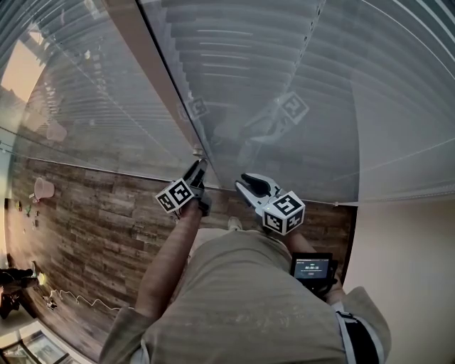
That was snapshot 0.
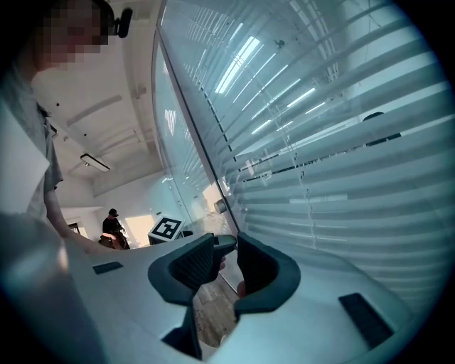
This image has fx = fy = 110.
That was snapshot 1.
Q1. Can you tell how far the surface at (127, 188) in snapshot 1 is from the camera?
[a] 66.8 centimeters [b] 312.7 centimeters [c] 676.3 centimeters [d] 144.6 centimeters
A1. b

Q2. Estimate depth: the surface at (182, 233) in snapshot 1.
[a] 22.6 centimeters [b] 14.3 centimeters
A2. a

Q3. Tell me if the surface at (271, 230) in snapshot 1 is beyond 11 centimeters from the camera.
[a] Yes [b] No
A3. a

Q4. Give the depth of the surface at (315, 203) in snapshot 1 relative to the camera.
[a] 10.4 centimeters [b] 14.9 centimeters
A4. a

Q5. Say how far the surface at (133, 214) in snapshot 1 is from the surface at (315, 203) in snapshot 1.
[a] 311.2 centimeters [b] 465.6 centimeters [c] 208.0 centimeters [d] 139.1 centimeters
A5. b

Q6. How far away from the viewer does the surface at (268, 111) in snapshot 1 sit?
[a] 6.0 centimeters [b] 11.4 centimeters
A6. b

